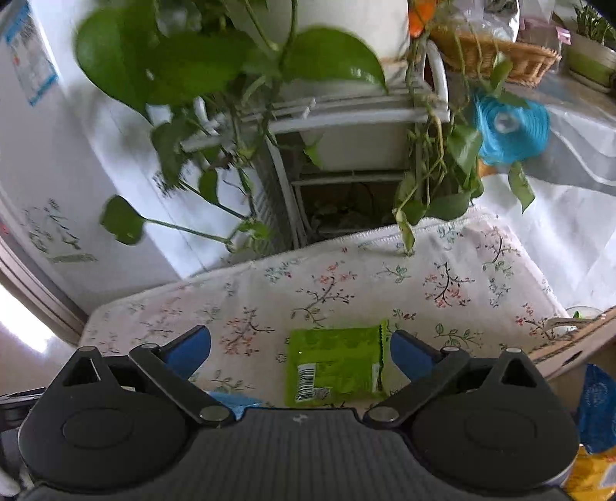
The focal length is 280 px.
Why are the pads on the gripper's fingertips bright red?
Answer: They're blue, not red.
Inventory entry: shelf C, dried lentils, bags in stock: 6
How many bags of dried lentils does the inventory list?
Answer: The inventory lists 6 bags of dried lentils.
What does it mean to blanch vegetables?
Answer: Boil briefly, then chill in cold water
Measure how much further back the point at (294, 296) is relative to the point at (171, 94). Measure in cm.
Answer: Depth difference is 15.2 centimeters.
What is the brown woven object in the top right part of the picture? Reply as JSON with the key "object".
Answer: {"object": "basket"}
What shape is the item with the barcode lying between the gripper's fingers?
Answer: Roughly rectangular
